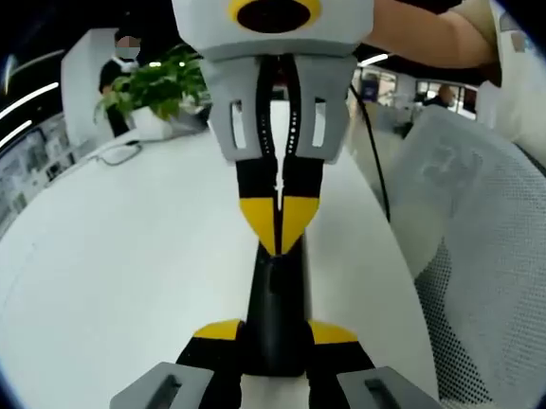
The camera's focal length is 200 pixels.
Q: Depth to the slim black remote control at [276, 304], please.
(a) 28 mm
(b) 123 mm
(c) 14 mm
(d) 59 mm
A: (b)
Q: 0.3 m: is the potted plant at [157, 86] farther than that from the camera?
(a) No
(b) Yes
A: (b)
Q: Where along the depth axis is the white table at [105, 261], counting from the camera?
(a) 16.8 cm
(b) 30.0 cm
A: (a)
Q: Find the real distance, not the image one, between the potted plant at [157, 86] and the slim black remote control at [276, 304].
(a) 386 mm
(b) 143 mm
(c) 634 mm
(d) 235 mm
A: (c)
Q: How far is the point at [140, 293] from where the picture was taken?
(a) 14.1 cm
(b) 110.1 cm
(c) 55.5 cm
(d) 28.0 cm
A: (a)
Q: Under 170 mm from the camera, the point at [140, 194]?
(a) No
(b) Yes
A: (a)
